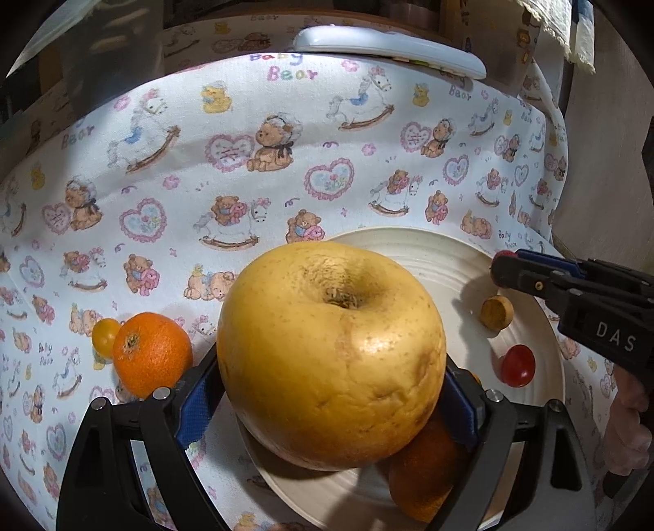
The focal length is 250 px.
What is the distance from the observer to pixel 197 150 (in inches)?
4.59

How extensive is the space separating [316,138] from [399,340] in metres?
0.130

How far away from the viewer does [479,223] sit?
238mm

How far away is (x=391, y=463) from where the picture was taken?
3.19 inches

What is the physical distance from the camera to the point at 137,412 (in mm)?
55

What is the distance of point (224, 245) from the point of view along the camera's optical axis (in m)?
0.169

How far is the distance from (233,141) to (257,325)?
0.362 ft

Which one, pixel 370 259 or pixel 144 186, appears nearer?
pixel 370 259

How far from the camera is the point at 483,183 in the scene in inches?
8.59

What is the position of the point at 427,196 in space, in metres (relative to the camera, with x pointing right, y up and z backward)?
(0.094, 0.071, -0.211)

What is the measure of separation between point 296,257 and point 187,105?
0.342 feet

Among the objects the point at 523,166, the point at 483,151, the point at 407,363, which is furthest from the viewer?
the point at 523,166

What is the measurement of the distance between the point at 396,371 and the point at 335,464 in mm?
37

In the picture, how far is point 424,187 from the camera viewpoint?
0.205 meters

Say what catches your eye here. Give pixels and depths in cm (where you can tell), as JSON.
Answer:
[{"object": "red cherry tomato", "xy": [518, 366], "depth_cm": 10.7}, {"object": "yellow cherry tomato", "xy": [104, 337]}, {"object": "bear-print cloth", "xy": [245, 163], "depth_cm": 13.5}, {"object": "small tan fruit", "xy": [497, 313], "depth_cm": 13.5}, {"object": "cream plate", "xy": [409, 241], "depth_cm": 17.8}, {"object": "large yellow pear", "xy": [331, 351], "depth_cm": 5.7}]

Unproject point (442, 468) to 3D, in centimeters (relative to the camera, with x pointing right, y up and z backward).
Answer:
(4.2, -7.0, -6.2)

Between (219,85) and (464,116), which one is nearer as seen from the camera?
(219,85)

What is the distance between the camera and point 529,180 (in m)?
0.237
